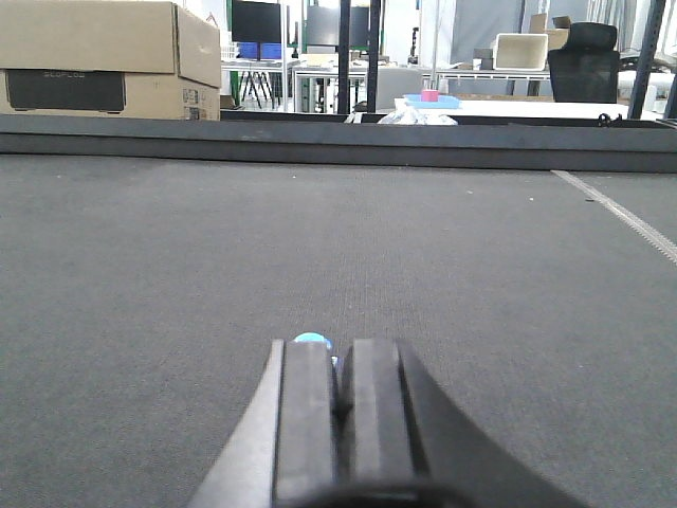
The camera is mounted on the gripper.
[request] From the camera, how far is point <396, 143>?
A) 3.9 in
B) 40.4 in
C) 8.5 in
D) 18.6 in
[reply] B
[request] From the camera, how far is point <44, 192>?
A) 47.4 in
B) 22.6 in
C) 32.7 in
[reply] C
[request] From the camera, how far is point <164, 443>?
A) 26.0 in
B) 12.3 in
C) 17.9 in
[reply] B
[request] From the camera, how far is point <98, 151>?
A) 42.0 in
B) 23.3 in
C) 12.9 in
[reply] A
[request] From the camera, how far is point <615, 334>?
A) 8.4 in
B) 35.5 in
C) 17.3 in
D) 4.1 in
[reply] C
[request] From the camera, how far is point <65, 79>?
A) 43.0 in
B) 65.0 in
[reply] A
